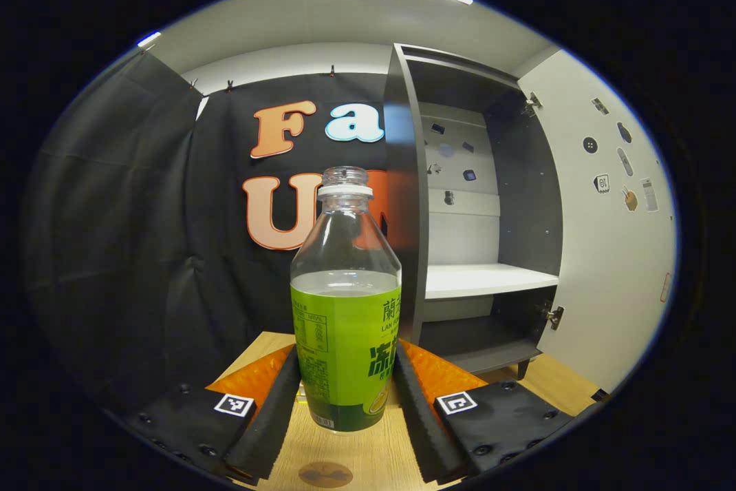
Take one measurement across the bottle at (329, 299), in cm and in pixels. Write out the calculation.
True size ≈ 5.4 cm
Opposite edges: (291, 299), (400, 299)
Apparent size = 400 − 291 = 109 px
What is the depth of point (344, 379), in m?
0.095
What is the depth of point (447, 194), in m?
0.564
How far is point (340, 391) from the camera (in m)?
0.095
